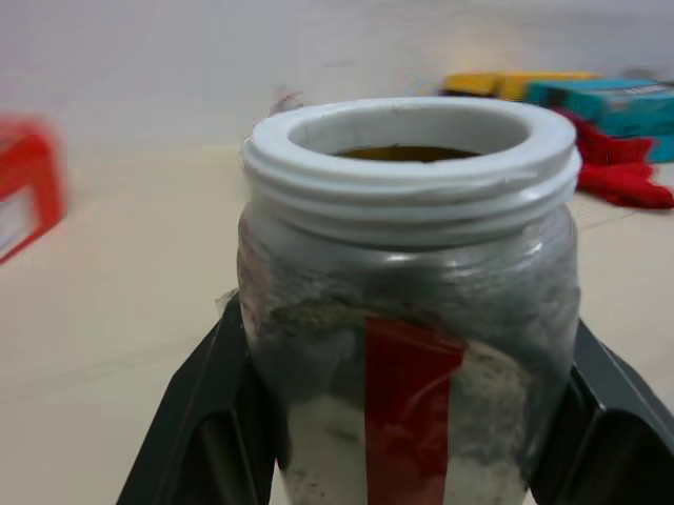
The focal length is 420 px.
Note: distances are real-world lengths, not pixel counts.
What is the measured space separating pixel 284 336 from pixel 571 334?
42 mm

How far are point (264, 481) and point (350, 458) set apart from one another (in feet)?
0.058

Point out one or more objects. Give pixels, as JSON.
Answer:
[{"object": "jar", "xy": [405, 347]}]

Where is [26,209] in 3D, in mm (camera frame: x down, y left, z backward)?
(-35, 247, -328)

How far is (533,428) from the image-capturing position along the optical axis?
6.0cm

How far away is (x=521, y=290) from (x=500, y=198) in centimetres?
1.3

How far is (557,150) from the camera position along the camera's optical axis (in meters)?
0.056

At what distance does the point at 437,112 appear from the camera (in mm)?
70

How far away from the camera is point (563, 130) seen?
0.200ft

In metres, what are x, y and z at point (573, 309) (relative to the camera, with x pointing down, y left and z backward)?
(0.008, -0.035, -0.059)

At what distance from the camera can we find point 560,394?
61 mm

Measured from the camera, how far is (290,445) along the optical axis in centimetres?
6.7

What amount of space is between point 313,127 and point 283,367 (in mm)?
37

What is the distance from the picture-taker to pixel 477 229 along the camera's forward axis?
0.053m

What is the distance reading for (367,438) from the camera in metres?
0.059
